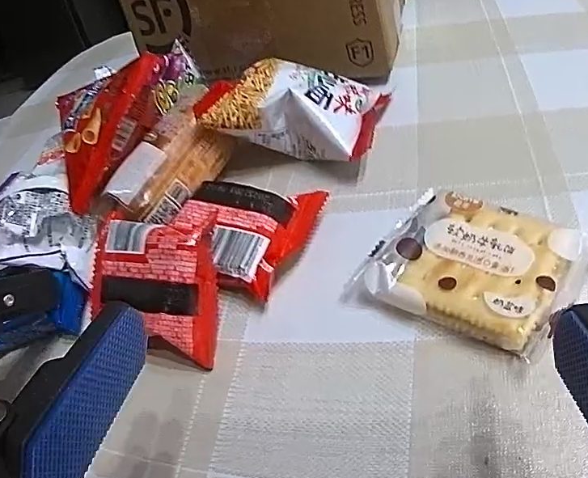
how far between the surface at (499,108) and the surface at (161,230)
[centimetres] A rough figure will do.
Close to 22 cm.
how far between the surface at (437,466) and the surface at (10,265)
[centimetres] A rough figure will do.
Close to 24 cm.
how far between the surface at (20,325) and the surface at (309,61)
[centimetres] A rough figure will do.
Close to 27 cm.
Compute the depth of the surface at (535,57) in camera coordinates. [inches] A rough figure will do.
The camera is 13 in from the surface at (535,57).
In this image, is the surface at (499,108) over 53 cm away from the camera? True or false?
False
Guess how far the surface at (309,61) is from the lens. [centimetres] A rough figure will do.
I'd say 36 cm.
